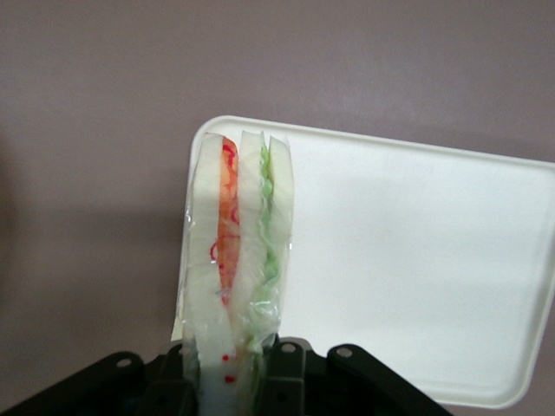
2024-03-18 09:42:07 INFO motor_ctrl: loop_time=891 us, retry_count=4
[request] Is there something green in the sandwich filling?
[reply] yes, there is
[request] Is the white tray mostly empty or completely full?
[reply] mostly empty
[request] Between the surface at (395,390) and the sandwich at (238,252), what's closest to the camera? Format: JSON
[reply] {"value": "surface at (395,390)"}
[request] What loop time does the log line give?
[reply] 891 us
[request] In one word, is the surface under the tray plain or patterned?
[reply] plain
